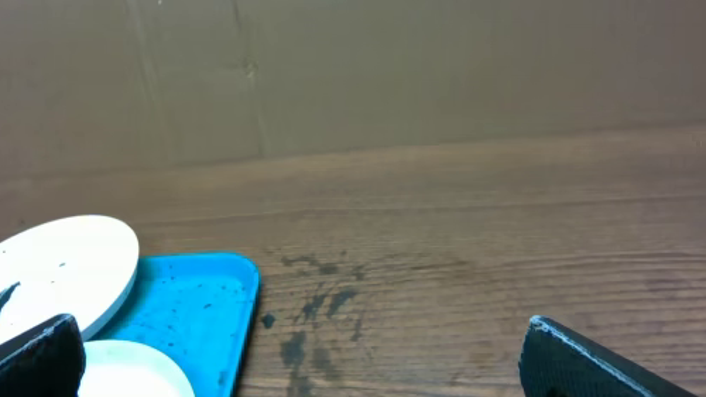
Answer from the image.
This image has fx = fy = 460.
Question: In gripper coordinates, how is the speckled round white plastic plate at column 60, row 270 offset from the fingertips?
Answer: 22.9 centimetres to the left, 19.3 centimetres down and 28.1 centimetres forward

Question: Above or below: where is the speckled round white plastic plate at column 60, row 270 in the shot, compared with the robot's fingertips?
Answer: above

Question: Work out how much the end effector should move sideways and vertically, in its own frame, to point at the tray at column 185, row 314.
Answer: 9.4 centimetres to the left and 19.0 centimetres down

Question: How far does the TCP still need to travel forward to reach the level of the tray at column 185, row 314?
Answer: ~21.9 centimetres

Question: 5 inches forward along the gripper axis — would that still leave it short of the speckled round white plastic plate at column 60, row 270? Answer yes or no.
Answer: yes

